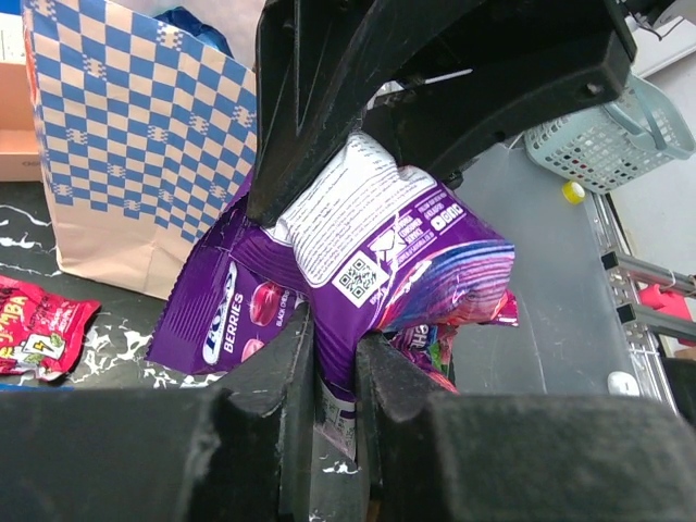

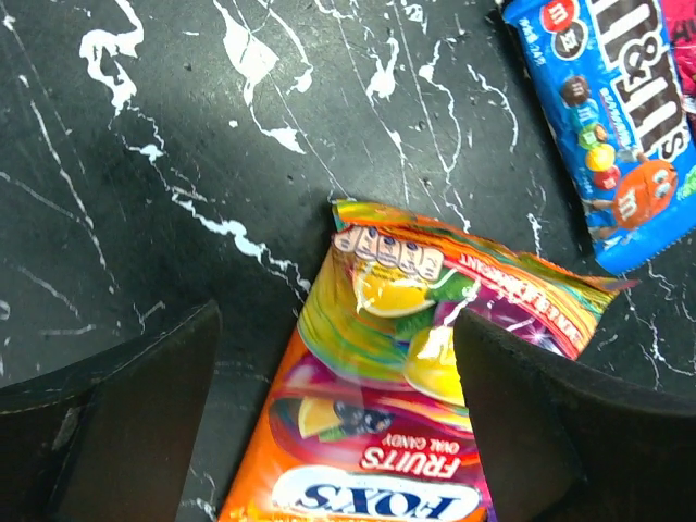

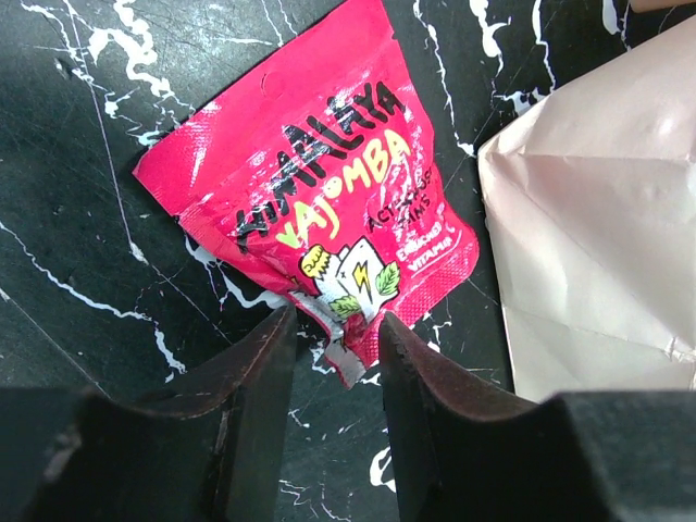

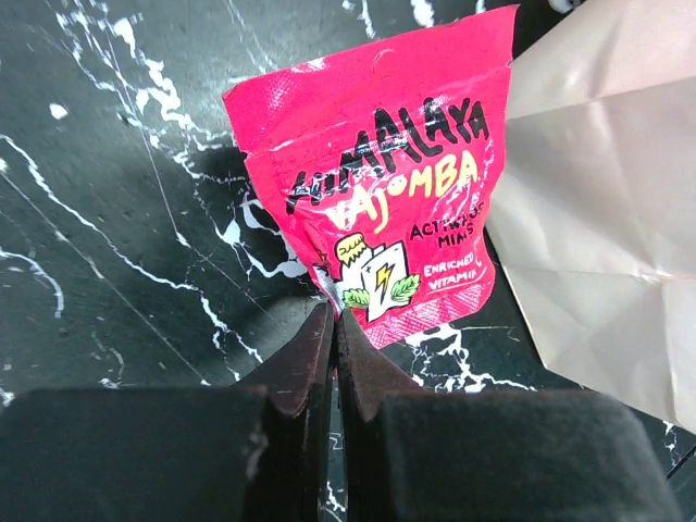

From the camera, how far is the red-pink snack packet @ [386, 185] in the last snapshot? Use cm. 12.8 cm
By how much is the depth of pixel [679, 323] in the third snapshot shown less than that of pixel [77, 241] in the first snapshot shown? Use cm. 22.2 cm
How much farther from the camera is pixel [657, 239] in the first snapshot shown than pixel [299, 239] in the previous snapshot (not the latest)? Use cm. 207.5 cm
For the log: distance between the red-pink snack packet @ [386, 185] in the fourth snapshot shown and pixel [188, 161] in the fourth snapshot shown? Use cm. 8.4 cm
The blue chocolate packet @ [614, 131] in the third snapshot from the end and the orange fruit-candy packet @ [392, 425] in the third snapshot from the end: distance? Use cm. 14.7 cm
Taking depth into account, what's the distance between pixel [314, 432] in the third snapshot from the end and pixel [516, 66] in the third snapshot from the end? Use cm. 16.4 cm
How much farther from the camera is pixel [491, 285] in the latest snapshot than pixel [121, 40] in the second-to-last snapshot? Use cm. 6.5 cm
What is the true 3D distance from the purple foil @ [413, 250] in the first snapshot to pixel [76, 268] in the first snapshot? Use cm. 37.9 cm
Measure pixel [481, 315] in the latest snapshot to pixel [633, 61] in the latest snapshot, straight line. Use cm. 13.6 cm
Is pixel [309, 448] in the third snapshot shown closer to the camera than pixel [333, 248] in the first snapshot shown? no
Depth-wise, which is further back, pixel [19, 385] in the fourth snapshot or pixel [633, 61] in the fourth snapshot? pixel [19, 385] in the fourth snapshot
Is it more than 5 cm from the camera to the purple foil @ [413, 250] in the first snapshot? yes
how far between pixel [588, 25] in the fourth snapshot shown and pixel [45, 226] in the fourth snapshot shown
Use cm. 20.6 cm
